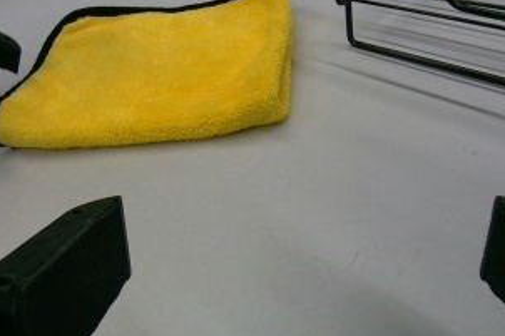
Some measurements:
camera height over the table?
14.2 centimeters
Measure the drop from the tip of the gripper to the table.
5.2 centimeters
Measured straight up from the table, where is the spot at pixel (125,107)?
1.6 centimeters
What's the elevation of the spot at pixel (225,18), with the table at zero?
1.8 centimeters
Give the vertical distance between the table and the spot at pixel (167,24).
2.1 centimeters
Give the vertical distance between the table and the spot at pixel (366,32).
0.0 centimeters
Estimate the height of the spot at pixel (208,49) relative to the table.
1.7 centimeters
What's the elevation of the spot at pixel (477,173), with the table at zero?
0.0 centimeters
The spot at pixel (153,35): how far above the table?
2.0 centimeters
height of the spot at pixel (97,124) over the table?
1.5 centimeters
